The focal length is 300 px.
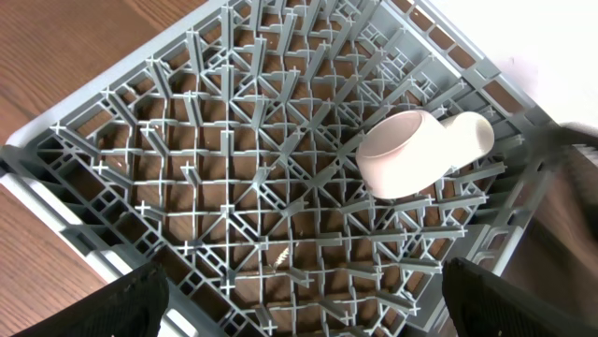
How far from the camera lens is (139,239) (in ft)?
1.138

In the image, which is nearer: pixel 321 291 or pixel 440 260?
pixel 321 291

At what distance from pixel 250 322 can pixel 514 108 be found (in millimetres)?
464

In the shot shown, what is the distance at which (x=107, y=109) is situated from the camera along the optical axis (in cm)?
36.2

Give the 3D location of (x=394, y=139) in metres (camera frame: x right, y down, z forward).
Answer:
(0.105, -0.032, 0.341)

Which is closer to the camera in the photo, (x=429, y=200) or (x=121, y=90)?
(x=121, y=90)

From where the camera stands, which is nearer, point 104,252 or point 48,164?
point 104,252

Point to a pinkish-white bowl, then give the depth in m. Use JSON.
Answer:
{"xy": [402, 159], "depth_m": 0.333}

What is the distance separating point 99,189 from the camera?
1.154ft

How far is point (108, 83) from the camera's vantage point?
353mm

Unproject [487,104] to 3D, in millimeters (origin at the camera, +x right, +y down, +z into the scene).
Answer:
(285, -99, 462)

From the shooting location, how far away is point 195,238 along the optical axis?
360 mm

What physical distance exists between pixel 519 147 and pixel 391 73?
0.221 metres

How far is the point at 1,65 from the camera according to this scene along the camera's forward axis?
364 mm

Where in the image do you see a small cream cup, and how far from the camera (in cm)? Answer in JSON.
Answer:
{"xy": [472, 137], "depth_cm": 36.5}

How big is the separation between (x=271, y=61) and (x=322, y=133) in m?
0.128

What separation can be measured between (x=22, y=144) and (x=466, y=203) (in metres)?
0.545

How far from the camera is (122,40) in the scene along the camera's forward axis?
403mm

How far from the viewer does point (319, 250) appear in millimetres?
383
